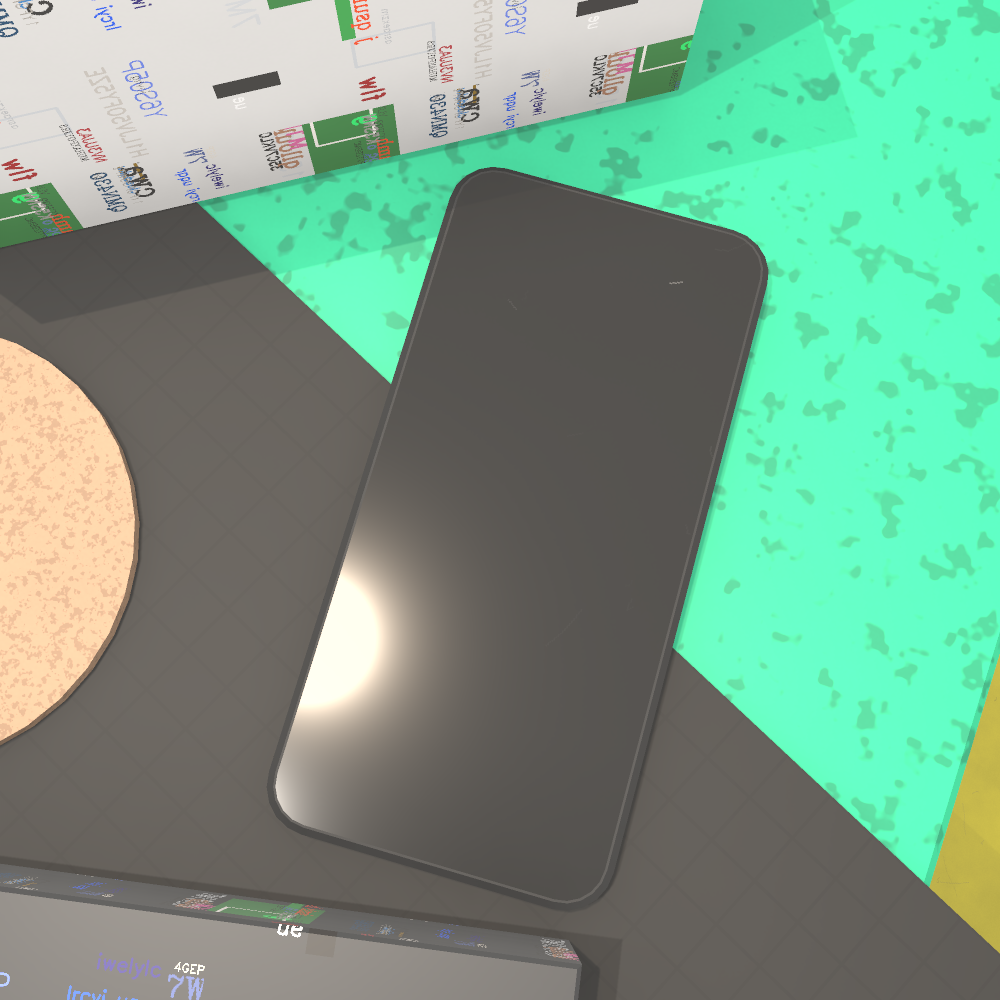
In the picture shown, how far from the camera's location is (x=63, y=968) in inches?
9.38

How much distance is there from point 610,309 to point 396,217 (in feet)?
0.180

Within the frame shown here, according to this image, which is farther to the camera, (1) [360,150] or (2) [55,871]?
(1) [360,150]

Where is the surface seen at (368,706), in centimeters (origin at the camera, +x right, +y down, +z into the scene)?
(-2.7, 4.2, 28.0)

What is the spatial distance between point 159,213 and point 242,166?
2.5 centimetres

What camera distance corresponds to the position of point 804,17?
0.325 m

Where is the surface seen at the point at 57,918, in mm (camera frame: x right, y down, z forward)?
(-77, 72, 240)

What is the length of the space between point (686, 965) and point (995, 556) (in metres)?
0.109

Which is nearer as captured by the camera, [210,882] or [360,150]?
[210,882]

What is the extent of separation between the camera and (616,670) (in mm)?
282

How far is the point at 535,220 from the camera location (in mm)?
302

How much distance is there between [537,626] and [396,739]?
3.7cm

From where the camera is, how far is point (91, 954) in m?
0.239

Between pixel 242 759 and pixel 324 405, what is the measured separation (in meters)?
0.077

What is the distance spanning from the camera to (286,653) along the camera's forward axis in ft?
0.953

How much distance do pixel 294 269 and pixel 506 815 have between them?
12.9 centimetres

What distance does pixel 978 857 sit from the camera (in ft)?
3.666

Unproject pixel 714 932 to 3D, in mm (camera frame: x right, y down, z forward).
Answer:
(43, 87, 280)

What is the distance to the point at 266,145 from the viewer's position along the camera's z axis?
0.961ft

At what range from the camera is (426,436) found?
292 millimetres
